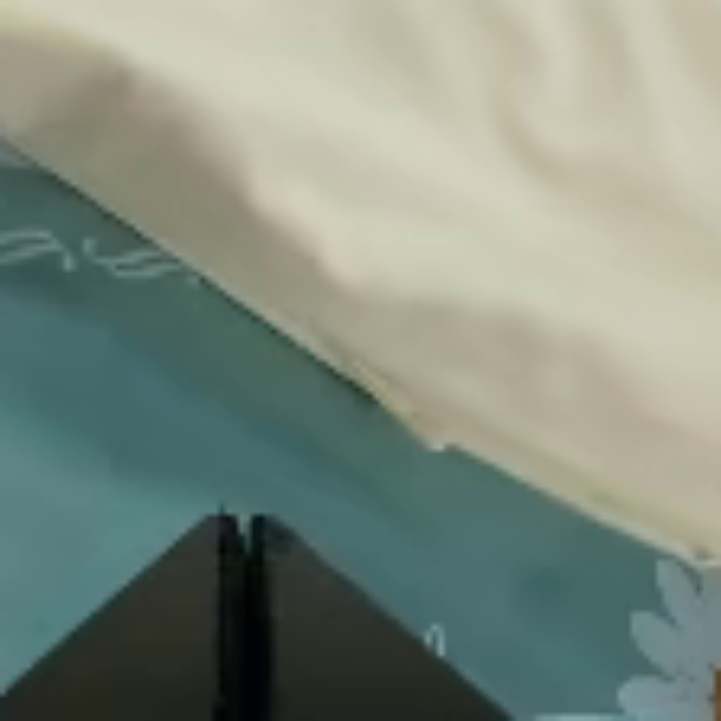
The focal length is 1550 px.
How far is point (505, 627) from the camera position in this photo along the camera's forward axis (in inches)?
17.02

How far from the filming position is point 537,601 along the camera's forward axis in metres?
0.44

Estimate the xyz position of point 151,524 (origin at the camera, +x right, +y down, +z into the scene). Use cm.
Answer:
(-5.0, 3.9, 36.6)

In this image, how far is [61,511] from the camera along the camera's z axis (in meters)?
0.35

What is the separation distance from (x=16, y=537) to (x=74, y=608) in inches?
0.86

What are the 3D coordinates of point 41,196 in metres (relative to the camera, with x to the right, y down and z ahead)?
(-0.074, -0.038, 0.356)

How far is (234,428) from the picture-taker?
384mm

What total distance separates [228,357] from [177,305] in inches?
0.75

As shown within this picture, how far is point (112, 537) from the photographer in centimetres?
35.9

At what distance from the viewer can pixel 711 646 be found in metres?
0.48

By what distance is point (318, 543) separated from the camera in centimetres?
39.5

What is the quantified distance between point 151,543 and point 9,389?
0.05m

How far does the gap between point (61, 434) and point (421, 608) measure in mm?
115

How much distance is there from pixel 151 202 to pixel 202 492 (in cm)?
7.2

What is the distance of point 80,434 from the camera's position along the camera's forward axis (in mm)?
357

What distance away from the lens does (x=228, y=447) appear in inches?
15.04

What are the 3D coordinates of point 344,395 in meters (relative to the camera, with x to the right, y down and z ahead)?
(-0.004, 0.009, 0.406)
